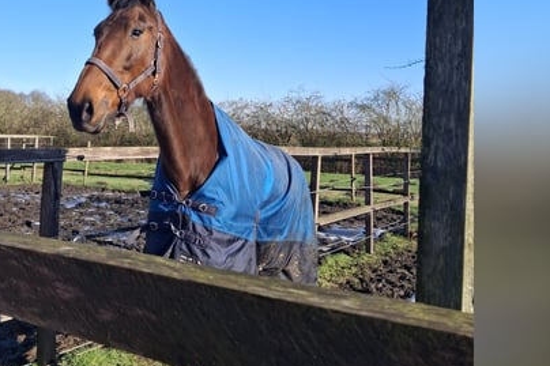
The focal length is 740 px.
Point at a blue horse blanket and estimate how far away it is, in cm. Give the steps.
Position in the image: (238, 212)
Opposite edges: (149, 202), (313, 221)
Size in the image = √((313 - 149)² + (221 - 202)²) = 165 px
Physical size ≈ 78.3 cm
Distance from the camera = focal length × physical size / size in the image = 740 × 78.3 / 165 = 351.2 cm
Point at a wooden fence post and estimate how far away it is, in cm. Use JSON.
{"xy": [48, 233], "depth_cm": 424.8}
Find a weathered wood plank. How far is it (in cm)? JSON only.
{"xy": [230, 325], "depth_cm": 138.9}
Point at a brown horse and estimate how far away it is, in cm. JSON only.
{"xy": [195, 170], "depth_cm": 332.1}
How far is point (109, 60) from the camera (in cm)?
319.0
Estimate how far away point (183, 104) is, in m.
3.348
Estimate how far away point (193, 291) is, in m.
1.420
